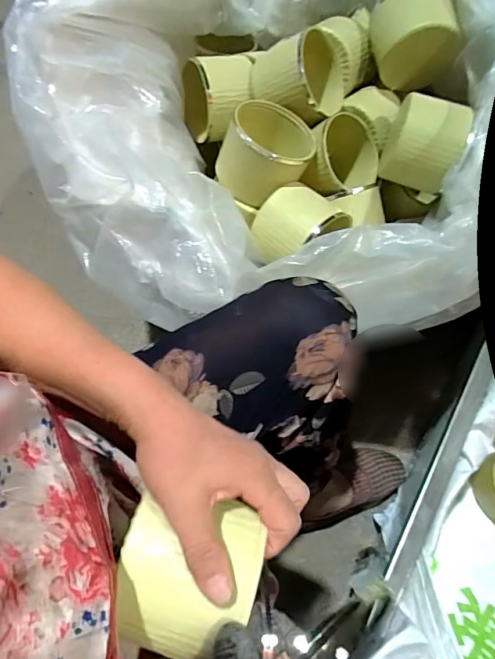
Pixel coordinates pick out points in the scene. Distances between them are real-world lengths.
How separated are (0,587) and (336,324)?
0.282m

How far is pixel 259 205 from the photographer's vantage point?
0.559 meters

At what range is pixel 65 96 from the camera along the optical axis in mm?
493

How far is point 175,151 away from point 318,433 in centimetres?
38.8

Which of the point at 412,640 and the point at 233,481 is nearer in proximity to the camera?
the point at 233,481

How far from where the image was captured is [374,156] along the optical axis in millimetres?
608

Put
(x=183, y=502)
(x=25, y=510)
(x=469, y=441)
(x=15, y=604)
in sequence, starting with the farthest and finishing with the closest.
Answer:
(x=469, y=441) > (x=183, y=502) > (x=25, y=510) > (x=15, y=604)

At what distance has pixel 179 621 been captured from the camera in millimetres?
245

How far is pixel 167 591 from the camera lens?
0.245 meters

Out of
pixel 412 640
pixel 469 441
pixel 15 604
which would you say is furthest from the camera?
pixel 469 441

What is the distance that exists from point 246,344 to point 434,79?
1.649ft

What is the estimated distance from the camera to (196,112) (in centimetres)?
68.5

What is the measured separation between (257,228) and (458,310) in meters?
0.252

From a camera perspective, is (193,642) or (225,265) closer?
(193,642)

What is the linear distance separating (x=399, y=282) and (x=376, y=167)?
231mm

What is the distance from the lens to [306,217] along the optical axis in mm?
507

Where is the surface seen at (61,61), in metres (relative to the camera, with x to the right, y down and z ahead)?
(-0.195, -0.283, 0.458)

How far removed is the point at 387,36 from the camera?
62.4 centimetres

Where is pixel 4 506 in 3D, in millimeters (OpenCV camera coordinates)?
(-104, 76, 186)

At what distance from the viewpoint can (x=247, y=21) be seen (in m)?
0.706

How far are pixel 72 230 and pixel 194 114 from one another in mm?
309

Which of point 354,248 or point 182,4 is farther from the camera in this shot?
point 182,4

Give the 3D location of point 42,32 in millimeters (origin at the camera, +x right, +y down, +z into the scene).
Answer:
(-207, -300, 439)
